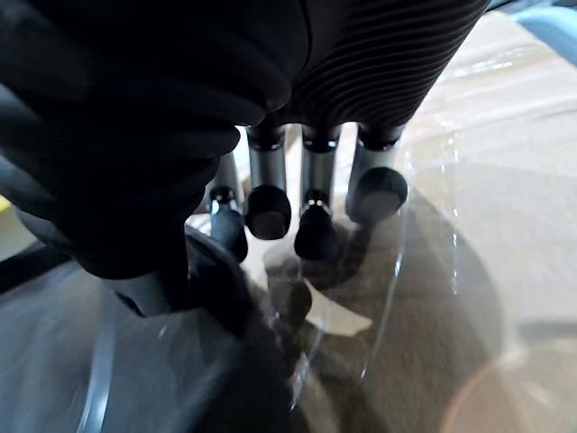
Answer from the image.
**Question:** Quick one: depth of the point at (344, 355), in centimeters? Roughly is fine.
**Answer:** Roughly 11 cm from the viewpoint.

**Question:** If I'm looking through this camera, how far away is the point at (315, 158), in centimeters? Roughly is fine.
**Answer:** Close to 11 cm.

**Question:** distance the point at (368, 189) and the point at (452, 188)
Report lengths in centimeters. Roughly is fine.
**Answer:** 8 cm

**Question:** camera to the point at (452, 188) distance pls
Report lengths in centimeters. Roughly is fine.
**Answer:** The depth is 16 cm.

**Question:** Find the distance between the point at (114, 416) and the point at (312, 365). Report lengths in centimeters. Roughly is fine.
**Answer:** Around 9 cm, point to point.

**Question:** Work out how far the point at (545, 294) is from the point at (344, 355). Report lengths in centimeters. Roughly is fine.
**Answer:** Roughly 9 cm in a straight line.

**Question:** Guess how far the point at (312, 365) is from the lens. Report lengths in centimeters. Roughly is fine.
**Answer:** Its depth is about 11 cm.

